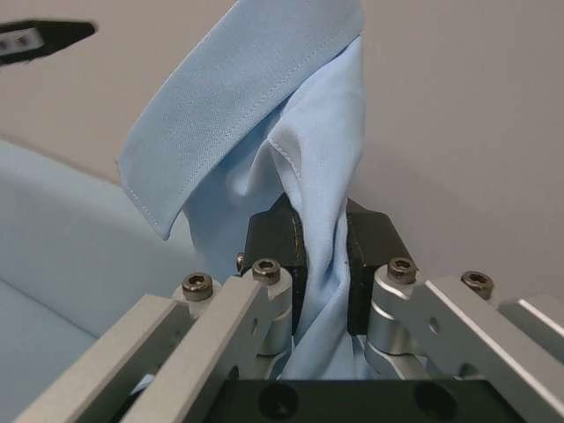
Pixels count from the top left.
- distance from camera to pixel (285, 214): 16.5 cm
